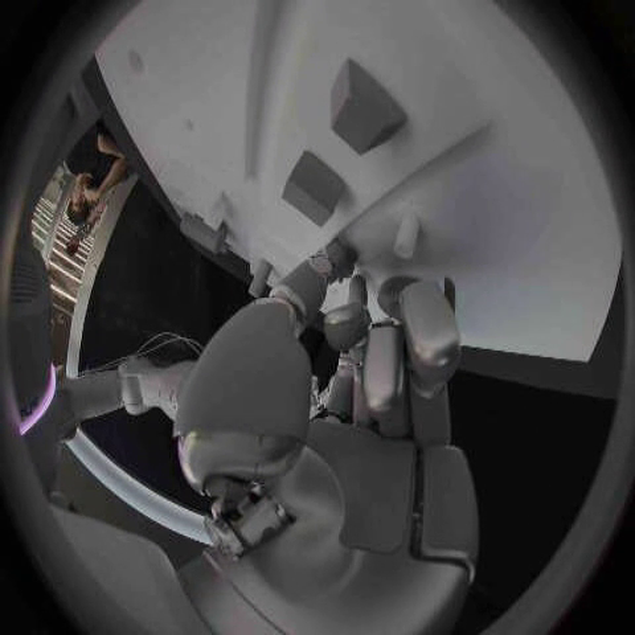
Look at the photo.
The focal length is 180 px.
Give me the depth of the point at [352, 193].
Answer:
Approximately 2.8 inches.
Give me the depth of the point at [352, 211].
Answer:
Approximately 3.2 inches.
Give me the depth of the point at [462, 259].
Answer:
Approximately 3.0 inches.
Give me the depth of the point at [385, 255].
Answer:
Approximately 4.4 inches.
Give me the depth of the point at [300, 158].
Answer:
Approximately 2.4 inches.
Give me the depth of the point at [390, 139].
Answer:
Approximately 1.7 inches.
